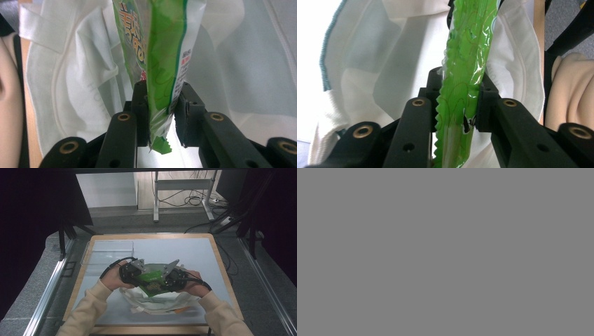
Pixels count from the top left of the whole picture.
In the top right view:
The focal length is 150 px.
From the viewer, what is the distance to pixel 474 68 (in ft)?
0.277

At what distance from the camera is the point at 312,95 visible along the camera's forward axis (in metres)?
0.216

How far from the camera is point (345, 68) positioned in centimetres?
15.5

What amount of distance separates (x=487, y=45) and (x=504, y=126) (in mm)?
46

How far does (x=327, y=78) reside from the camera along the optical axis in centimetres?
8.9

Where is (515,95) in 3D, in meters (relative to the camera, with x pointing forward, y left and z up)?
(0.189, -0.087, -0.014)

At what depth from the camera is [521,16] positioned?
196mm

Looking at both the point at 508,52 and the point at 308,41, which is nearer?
the point at 508,52

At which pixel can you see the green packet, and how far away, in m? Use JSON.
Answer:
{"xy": [465, 59], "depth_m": 0.079}

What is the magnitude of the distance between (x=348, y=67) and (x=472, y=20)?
0.143 metres

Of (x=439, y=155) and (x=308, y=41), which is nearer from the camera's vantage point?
(x=439, y=155)

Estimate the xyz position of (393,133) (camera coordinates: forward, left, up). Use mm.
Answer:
(73, 25, -24)

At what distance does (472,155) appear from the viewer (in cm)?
16.5

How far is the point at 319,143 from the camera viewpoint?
7.8 centimetres

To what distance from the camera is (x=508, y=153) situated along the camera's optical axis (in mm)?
64

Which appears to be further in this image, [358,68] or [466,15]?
[358,68]

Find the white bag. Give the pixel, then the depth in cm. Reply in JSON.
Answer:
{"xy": [384, 63], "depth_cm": 20.7}

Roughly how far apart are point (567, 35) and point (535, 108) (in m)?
0.355

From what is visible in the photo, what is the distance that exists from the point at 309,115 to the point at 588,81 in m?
0.472
